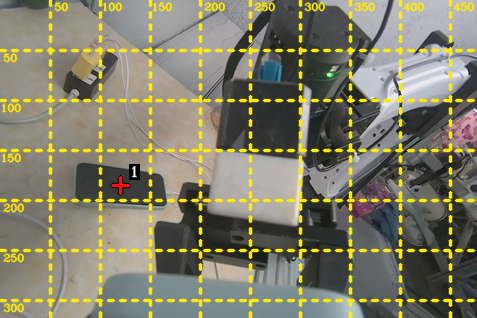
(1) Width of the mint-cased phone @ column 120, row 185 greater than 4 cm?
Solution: yes
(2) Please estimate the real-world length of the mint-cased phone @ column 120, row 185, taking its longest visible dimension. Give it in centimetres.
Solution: approx. 14.3 cm
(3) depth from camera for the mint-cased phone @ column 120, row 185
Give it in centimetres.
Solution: approx. 41.5 cm
